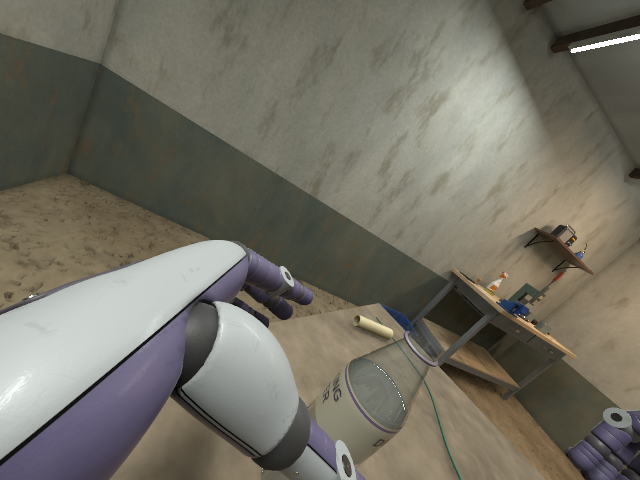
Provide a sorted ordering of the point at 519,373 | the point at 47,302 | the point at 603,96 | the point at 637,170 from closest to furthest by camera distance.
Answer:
the point at 47,302, the point at 603,96, the point at 637,170, the point at 519,373

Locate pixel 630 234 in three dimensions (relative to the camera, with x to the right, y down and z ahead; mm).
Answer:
(3623, -64, 2870)

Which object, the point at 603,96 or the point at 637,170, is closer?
the point at 603,96

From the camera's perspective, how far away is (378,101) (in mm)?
1788

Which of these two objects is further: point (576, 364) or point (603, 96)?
point (576, 364)

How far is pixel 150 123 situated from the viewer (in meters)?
1.614

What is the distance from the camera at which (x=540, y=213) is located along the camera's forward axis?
250.5cm

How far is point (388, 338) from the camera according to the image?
0.642 metres

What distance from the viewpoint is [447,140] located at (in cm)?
200.3

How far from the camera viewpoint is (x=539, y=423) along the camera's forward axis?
291.3 centimetres

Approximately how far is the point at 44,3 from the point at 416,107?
2.037 meters

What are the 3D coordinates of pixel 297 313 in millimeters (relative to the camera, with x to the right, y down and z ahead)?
(-174, 569, 1904)

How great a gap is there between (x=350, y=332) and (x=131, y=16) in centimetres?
202.3

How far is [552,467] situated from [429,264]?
2133 millimetres

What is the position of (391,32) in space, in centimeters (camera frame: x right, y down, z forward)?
(47.0, -136.4, 161.7)

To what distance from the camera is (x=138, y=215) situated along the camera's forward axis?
5.723ft

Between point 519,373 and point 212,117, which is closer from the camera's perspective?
point 212,117

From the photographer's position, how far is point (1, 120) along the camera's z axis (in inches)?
42.60

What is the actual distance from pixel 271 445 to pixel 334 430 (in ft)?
0.505

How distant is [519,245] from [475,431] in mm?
2800

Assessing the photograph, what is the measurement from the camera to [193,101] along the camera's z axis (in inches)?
63.12

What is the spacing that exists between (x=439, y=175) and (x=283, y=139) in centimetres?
135.5

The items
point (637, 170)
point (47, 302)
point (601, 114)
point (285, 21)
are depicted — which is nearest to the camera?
point (47, 302)
